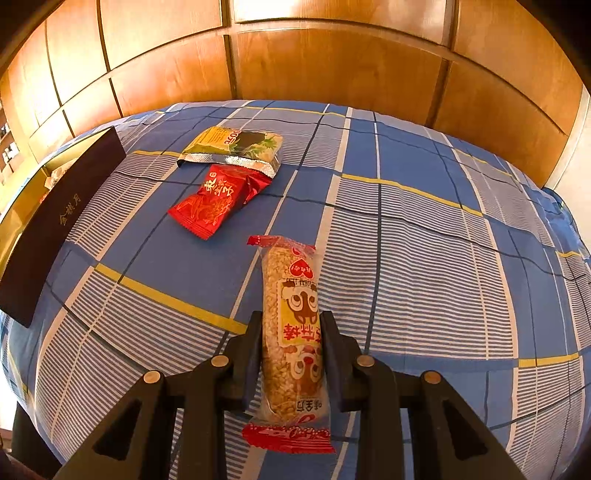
Question: Checking: how far is the spot at pixel (245, 328) from my camera right now?
Answer: The depth is 4.7 inches.

Question: How far away from the viewer does the spot at pixel (330, 261) sit?
Answer: 5.7 inches from the camera.

Question: How far is the spot at pixel (455, 369) from where the picture was taken?
Answer: Looks like 3.8 inches.

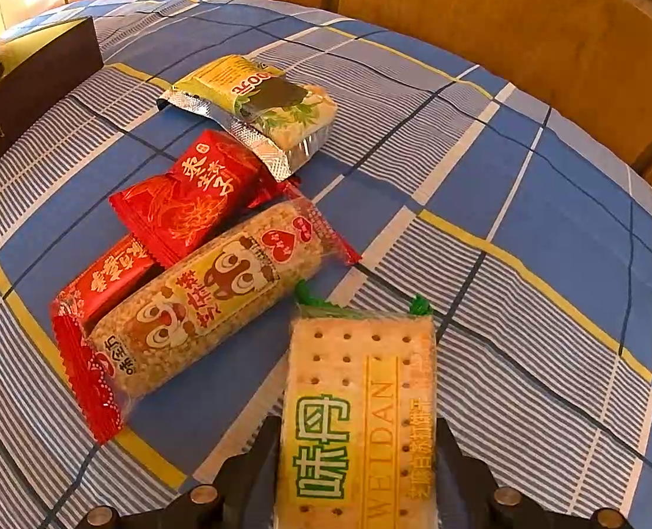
Question: Checking: how far is the spot at pixel (563, 70) from my camera right now?
Answer: The depth is 9.9 inches.

Question: How far away from the viewer does the spot at pixel (202, 502) sit?
Answer: 2.6 inches from the camera.

Question: How far is the spot at pixel (336, 368) from where the picture was taken?
Answer: Looks like 4.2 inches.

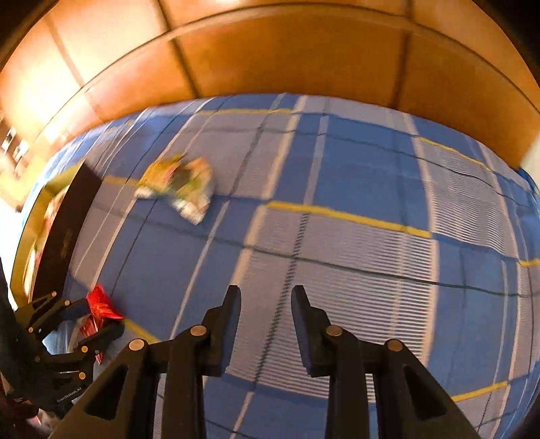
Question: Checking: how far is the spot at pixel (227, 308) from my camera right now?
Answer: The depth is 3.8 inches.

Question: How far away from the viewer does the spot at pixel (97, 204) sit?
Answer: 9.2 inches from the camera.

Question: How far is the spot at pixel (258, 192) from where the picture was taken?
Answer: Looks like 7.7 inches.

